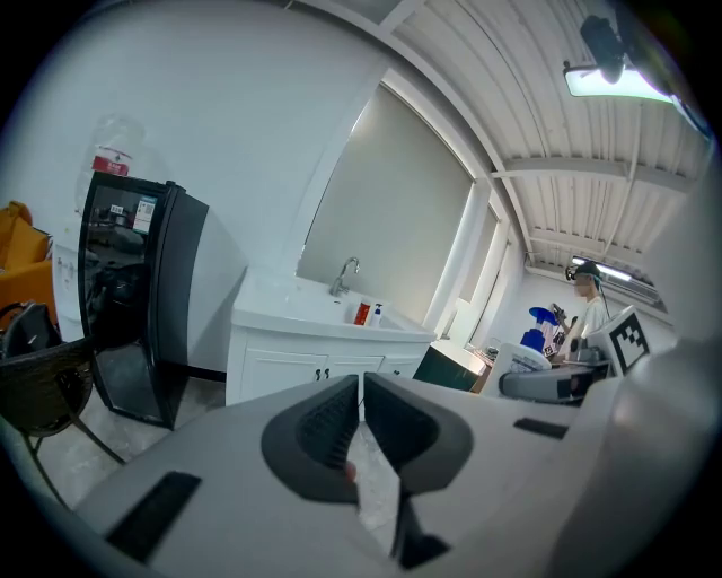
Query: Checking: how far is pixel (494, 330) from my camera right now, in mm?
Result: about 2918mm
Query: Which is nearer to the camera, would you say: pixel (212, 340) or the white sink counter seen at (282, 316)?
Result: the white sink counter seen at (282, 316)
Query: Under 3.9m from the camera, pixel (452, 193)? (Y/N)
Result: Y
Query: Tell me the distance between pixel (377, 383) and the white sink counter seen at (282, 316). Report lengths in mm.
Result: about 442mm
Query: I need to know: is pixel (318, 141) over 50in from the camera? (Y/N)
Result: N
